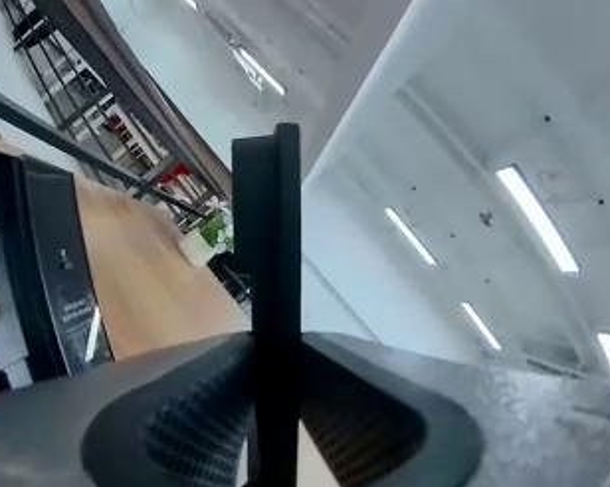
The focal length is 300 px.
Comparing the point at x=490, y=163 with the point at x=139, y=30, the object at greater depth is the point at x=139, y=30.
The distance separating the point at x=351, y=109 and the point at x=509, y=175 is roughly 4.7 feet.
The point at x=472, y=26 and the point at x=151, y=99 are 9.3 feet apart.
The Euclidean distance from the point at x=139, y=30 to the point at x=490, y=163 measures 21.2 feet.
